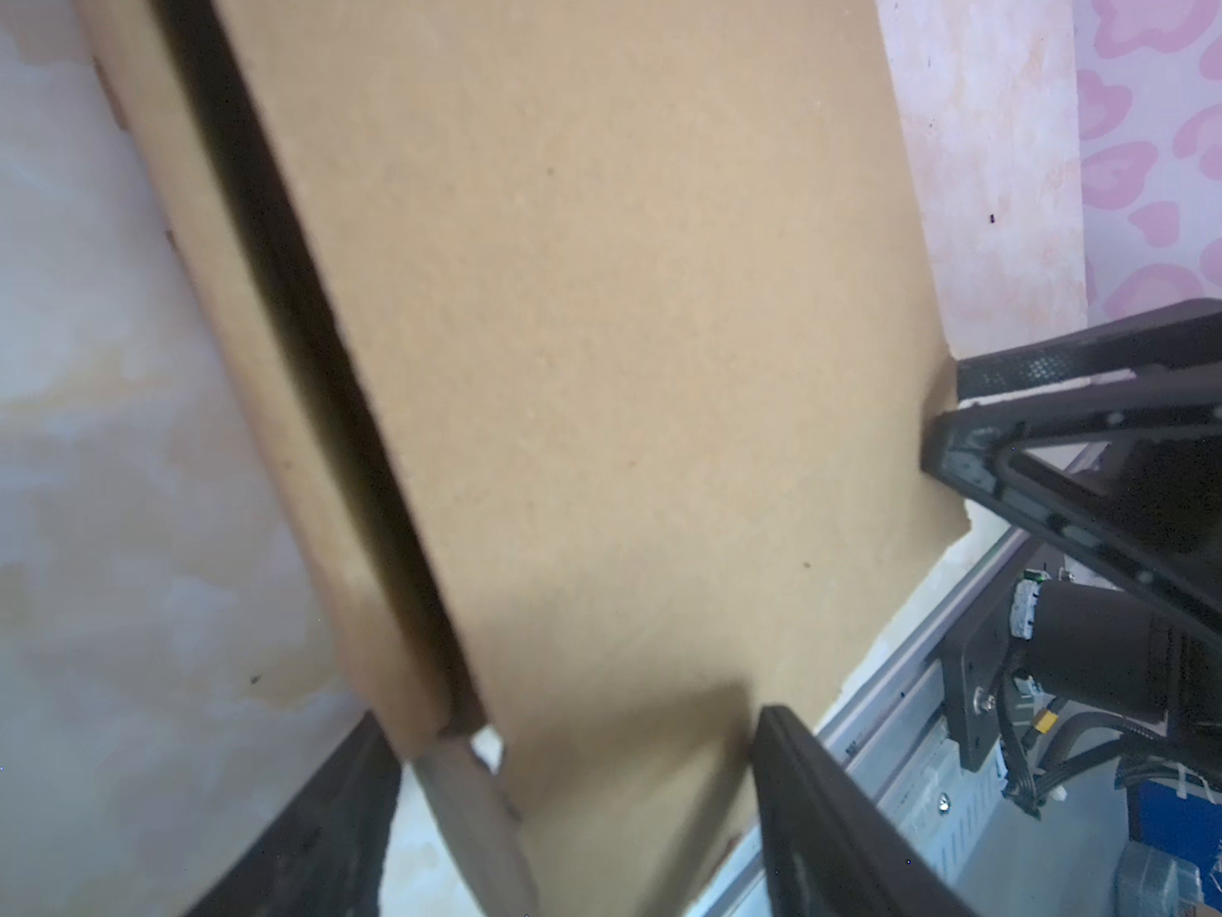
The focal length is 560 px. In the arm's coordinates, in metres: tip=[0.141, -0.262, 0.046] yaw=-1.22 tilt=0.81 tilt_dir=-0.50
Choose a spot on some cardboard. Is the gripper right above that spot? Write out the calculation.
Cardboard: at (582, 125)
Where the gripper would land: (570, 742)
Gap right in the picture ≈ -0.011 m, ignoring height (the point only appears right of the landing spot because of the viewpoint)
Gap up in the picture ≈ 0.088 m
Picture right, in the arm's axes = (cos(yaw), sin(yaw)) = (cos(-1.22), sin(-1.22)) = (0.344, -0.939)
Picture up, in the arm's axes = (-sin(yaw), cos(yaw)) = (0.939, 0.344)
Move = gap right * picture right + gap up * picture up = -0.011 * (0.344, -0.939) + 0.088 * (0.939, 0.344) = (0.079, 0.041) m
Target = tip + move = (0.141, -0.262) + (0.079, 0.041) = (0.220, -0.221) m
Length of the move = sqrt(0.079^2 + 0.041^2) = 0.089 m
Lined up (within 0.02 m)? 0.089 >= 0.02, so no
